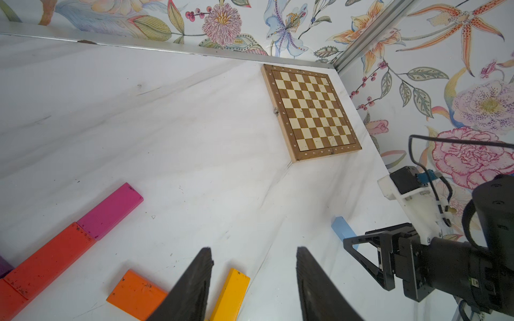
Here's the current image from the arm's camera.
Q1. What's the horizontal offset of the chessboard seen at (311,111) from the tool tip in this view?
[A] right 14 cm
[B] left 14 cm
A1. A

Q2. How far is the chessboard in front of your fingers, counting only the direction they point?
[A] 39 cm
[B] 60 cm
A2. A

